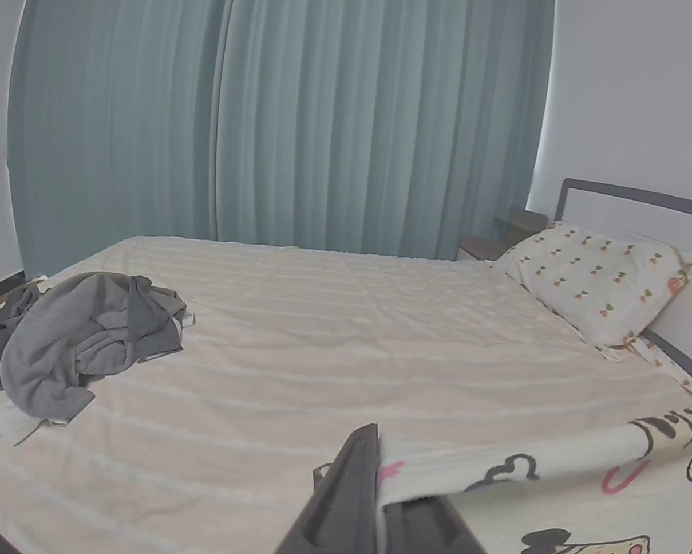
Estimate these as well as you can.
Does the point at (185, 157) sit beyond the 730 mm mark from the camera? yes
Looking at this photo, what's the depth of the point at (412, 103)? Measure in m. around 1.270 m
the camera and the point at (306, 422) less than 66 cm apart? yes
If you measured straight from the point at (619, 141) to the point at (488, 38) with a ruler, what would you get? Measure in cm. around 86.3 cm
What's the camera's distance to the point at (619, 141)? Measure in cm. around 78.5 cm
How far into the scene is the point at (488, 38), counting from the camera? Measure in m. around 1.153 m
